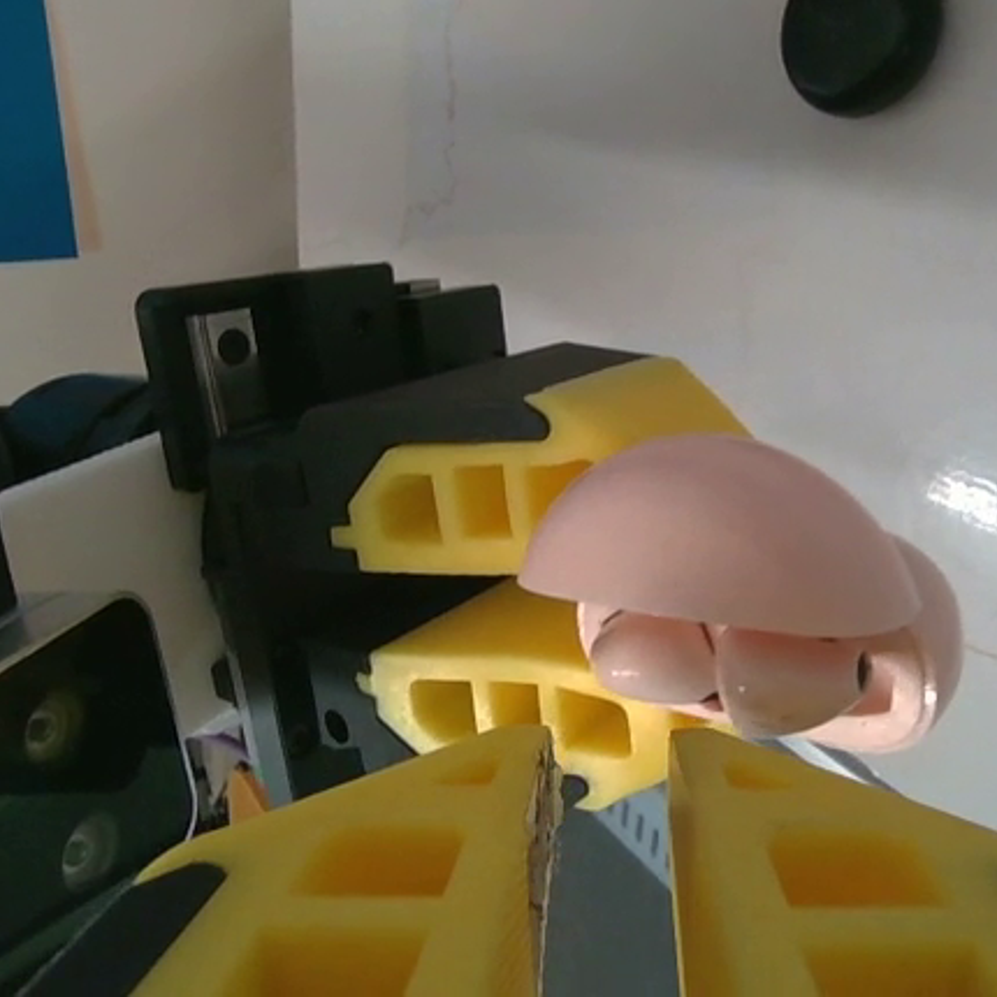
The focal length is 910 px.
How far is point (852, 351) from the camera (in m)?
0.298
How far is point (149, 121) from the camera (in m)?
0.606
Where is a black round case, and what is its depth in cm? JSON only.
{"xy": [861, 24], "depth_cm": 25.4}
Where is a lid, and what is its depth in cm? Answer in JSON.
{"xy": [719, 515], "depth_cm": 9.2}
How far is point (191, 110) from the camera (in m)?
0.621
